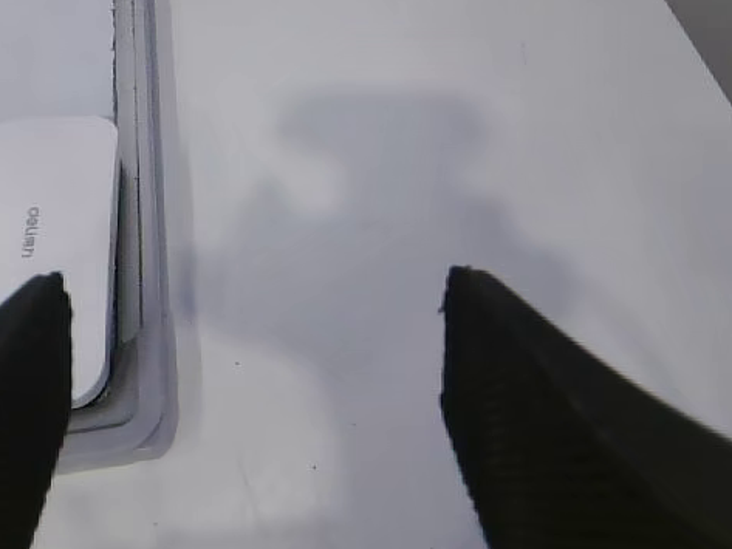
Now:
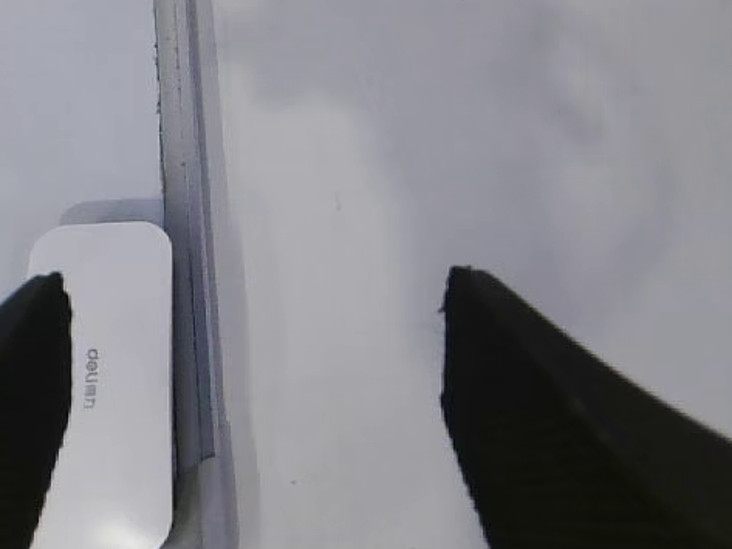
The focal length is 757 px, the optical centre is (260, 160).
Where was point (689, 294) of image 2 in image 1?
[626, 189]
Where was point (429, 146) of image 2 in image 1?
[370, 76]
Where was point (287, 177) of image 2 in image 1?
[235, 102]
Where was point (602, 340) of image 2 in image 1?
[545, 229]
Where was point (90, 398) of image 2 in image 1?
[28, 248]
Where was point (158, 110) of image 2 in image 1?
[113, 48]
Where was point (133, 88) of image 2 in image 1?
[90, 33]
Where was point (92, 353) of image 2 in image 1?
[33, 211]
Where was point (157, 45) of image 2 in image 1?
[114, 0]
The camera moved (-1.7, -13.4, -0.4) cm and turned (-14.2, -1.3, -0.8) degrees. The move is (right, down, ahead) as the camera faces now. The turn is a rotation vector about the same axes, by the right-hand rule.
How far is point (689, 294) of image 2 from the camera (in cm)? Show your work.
Match in image 1: (626, 189)
Lens distortion: small
Without the rotation = (626, 189) rotated by (14.2, 1.3, 0.8) degrees = (656, 4)
Shift in y = 4 - 294 = -290 px
Pixels from centre = 4 - 160 = -156 px
Depth = (focal length × move down - pixels from centre × move ahead) / shift = (757 × (-13.4) - (-156) × (-0.4)) / (-290) = (-10143.8 - 62.4) / (-290) = -10206.2 / (-290) = 35.2 cm
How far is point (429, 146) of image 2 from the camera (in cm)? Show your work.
Match in image 1: (370, 76)
Lens distortion: small
Without the rotation = (370, 76) rotated by (14.2, 1.3, 0.8) degrees = (398, -122)
Shift in y = -122 - 146 = -268 px
Pixels from centre = -122 - 160 = -282 px
Depth = (focal length × move down - pixels from centre × move ahead) / shift = (757 × (-13.4) - (-282) × (-0.4)) / (-268) = (-10143.8 - 112.8) / (-268) = -10256.6 / (-268) = 38.3 cm
